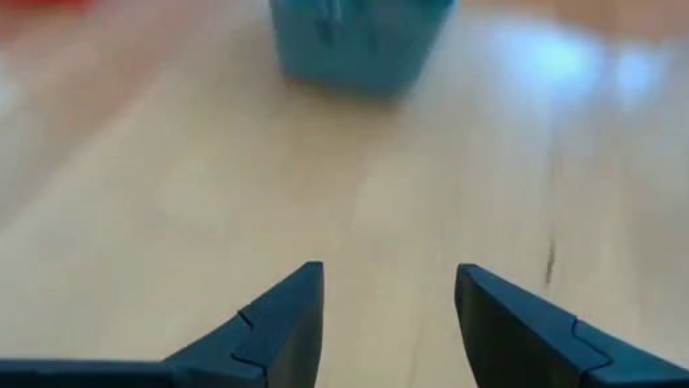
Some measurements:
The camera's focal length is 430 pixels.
How far away does the spot at pixel (100, 258) sit from the point where this was shot? No need to be exact. Answer: Close to 18 cm.
Measured from the camera, is the spot at pixel (586, 216) farther than the spot at pixel (269, 80)? Yes or no? Answer: no
Depth estimate for the spot at pixel (9, 306), please. No need to be exact. Answer: The depth is 17 cm.
Looking at this photo, would you say the spot at pixel (125, 310) is nearer to the camera than the spot at pixel (206, 143)? Yes or no? Answer: yes
Can you tell how far the spot at pixel (448, 311) is from the camera? No need to be exact. Answer: That's 19 cm.
Measure the straight-line distance from the spot at pixel (448, 311) to the spot at pixel (269, 80). No need to be exact. Answer: Roughly 18 cm in a straight line.
The spot at pixel (586, 216) is how far from the spot at pixel (125, 310)? No need to be exact. Answer: About 23 cm.
